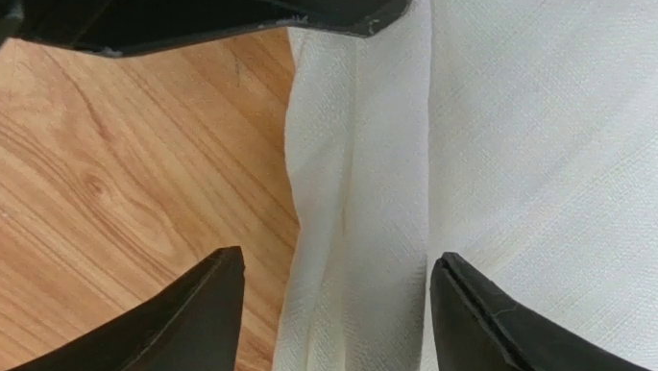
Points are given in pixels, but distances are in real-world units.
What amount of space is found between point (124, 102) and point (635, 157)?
0.461 feet

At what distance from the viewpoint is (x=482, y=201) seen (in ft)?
0.563

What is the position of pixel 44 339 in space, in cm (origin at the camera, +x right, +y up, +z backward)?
(-8.0, -4.4, -17.4)

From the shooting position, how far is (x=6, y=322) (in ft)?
0.563

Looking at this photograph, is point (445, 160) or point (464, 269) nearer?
point (464, 269)

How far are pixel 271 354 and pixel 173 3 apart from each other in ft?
0.392

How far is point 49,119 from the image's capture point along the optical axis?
0.157 meters

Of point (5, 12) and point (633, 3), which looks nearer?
point (5, 12)

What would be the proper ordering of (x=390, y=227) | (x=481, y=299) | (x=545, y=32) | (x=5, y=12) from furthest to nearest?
(x=545, y=32) → (x=390, y=227) → (x=481, y=299) → (x=5, y=12)

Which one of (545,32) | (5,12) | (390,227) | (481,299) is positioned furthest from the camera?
(545,32)

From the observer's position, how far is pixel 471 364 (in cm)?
10.0

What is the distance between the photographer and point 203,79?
0.158 m

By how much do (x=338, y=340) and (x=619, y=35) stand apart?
11.0 centimetres

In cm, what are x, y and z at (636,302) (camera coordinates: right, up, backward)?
(9.4, -3.6, -18.6)

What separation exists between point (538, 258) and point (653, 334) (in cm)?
4.9

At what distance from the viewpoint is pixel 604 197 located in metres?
0.176

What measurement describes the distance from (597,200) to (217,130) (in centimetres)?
10.9

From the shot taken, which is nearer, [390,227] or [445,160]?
[390,227]

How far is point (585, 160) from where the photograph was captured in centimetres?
17.2

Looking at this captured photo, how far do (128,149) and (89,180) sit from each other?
1.3 centimetres

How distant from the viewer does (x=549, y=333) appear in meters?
0.093

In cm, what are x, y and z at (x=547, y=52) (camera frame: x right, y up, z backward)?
(5.7, 3.5, -16.2)

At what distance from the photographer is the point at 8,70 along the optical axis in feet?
0.502
